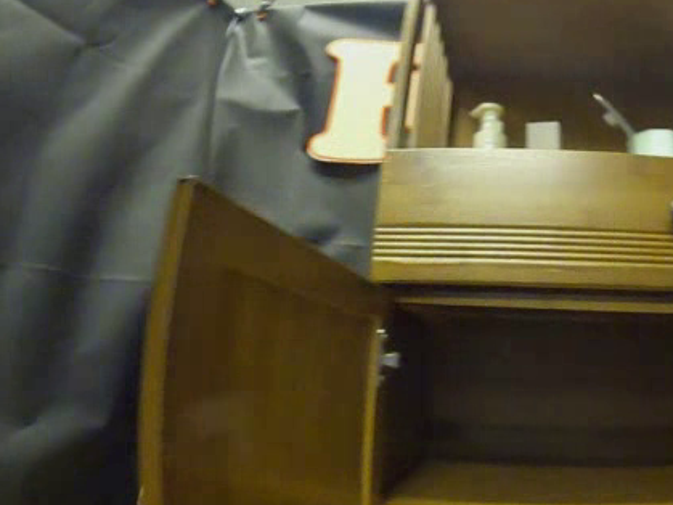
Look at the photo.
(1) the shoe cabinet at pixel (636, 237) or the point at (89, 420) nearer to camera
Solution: shoe cabinet at pixel (636, 237)
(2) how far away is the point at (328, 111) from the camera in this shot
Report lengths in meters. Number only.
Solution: 0.914
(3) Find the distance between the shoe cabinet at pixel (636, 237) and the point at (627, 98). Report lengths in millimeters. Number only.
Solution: 479
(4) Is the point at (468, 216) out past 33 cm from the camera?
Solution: Yes
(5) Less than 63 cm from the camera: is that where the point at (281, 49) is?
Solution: No
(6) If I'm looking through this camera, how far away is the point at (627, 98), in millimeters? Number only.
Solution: 699
